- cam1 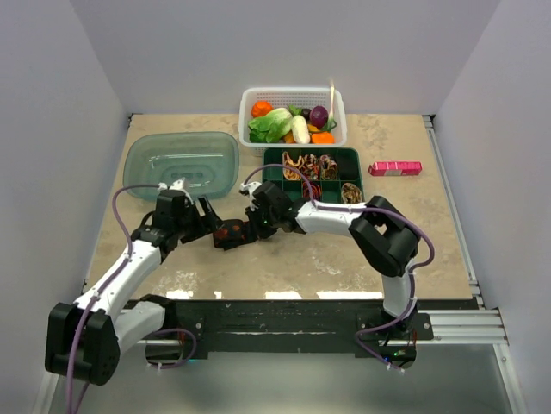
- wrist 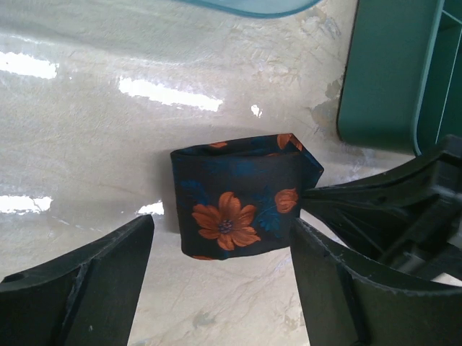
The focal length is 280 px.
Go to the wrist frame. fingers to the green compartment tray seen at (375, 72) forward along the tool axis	13.4 cm.
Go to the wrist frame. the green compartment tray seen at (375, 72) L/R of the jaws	Right.
